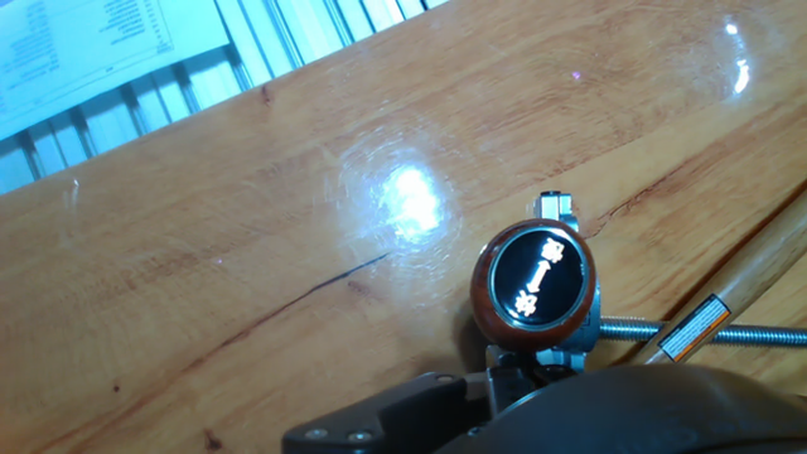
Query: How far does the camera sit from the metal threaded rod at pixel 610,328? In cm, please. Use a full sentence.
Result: Along the camera's viewing axis, the metal threaded rod at pixel 610,328 is 43 centimetres out.
